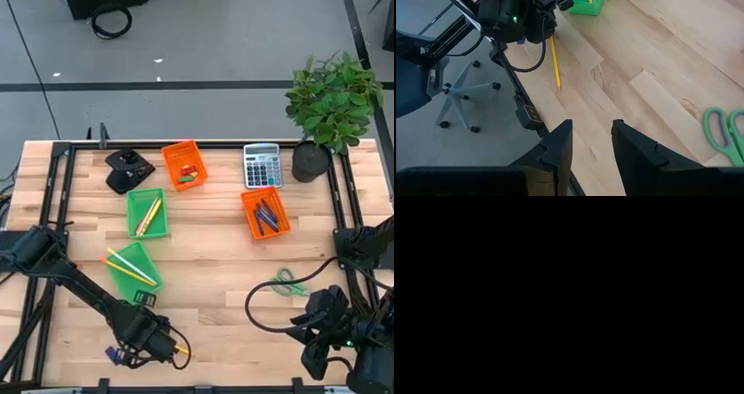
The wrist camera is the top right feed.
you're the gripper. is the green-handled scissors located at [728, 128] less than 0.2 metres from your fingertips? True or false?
false

